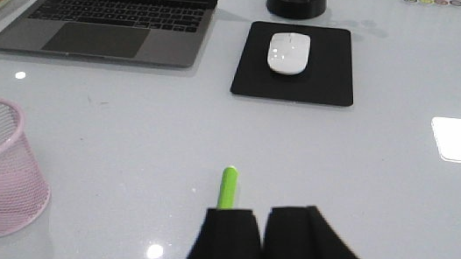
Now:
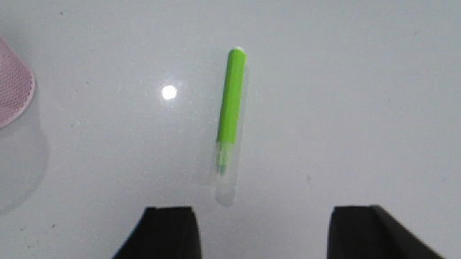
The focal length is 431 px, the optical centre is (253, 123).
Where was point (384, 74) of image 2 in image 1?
[358, 192]
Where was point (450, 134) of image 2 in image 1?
[420, 244]
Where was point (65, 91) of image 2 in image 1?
[75, 202]
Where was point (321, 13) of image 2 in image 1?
[302, 143]
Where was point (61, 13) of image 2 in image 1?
[81, 139]
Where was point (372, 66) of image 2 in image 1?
[348, 186]
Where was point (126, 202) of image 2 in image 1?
out of view
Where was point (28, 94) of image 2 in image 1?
[43, 203]
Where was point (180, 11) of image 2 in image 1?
[182, 139]
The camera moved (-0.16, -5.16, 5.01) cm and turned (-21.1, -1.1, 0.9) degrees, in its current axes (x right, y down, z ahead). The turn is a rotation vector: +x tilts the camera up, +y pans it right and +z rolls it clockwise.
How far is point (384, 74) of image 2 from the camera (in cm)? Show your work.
In image 1: (358, 192)
Lens distortion: small
Corrected for the turn = (358, 192) rotated by (21.1, 1.1, -0.9) degrees = (368, 30)
Disparity in y = 30 - 74 = -44 px
Pixels from centre = 30 - 123 = -93 px
Depth = (focal length × move down - pixels from centre × move ahead) / disparity = (431 × (-5.16) - (-93) × 5.01) / (-44) = (-2223.96 - (-465.93)) / (-44) = -1758.03 / (-44) = 40.0 cm
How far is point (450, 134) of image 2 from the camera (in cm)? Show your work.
In image 1: (420, 244)
Lens distortion: small
Corrected for the turn = (420, 244) rotated by (21.1, 1.1, -0.9) degrees = (425, 80)
Disparity in y = 80 - 134 = -54 px
Pixels from centre = 80 - 123 = -43 px
Depth = (focal length × move down - pixels from centre × move ahead) / disparity = (431 × (-5.16) - (-43) × 5.01) / (-54) = (-2223.96 - (-215.43)) / (-54) = -2008.53 / (-54) = 37.2 cm
